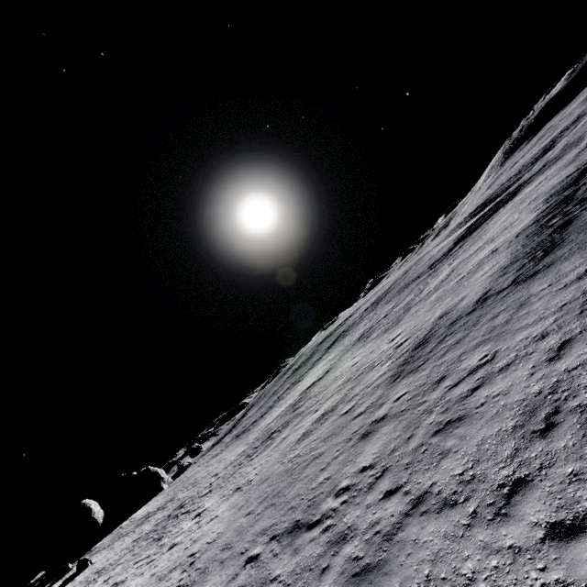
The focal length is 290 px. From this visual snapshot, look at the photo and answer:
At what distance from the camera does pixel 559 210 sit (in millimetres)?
16469

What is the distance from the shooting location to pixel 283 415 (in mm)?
34594

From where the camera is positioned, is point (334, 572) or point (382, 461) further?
point (382, 461)

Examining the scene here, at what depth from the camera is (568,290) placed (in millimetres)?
9258

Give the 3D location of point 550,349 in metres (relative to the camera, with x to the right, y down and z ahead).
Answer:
(6.56, 1.44, 7.49)

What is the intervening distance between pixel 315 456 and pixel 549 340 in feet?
35.1

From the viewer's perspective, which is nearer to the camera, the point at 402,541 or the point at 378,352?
the point at 402,541

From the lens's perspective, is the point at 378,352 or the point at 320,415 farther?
the point at 378,352

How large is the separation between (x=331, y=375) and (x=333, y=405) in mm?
11929

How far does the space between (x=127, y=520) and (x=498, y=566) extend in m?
63.2

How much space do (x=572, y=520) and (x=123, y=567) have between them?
104ft

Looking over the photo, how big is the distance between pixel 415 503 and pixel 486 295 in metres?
11.3

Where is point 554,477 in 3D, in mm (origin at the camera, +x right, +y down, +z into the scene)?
(4237, 2986, 4766)

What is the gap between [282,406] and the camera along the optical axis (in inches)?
1655

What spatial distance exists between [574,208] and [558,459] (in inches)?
623

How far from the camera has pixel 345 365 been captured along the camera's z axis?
30.1 metres

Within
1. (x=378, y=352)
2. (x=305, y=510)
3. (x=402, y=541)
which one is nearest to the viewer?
(x=402, y=541)

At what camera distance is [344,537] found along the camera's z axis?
740 cm

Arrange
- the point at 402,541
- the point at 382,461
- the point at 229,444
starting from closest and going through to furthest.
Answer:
the point at 402,541
the point at 382,461
the point at 229,444

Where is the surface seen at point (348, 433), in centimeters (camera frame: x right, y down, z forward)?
(249, 639, 1340)

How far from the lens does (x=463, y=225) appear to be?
60.0m

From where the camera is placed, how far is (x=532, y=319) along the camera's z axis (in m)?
9.41

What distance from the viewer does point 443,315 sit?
57.4ft
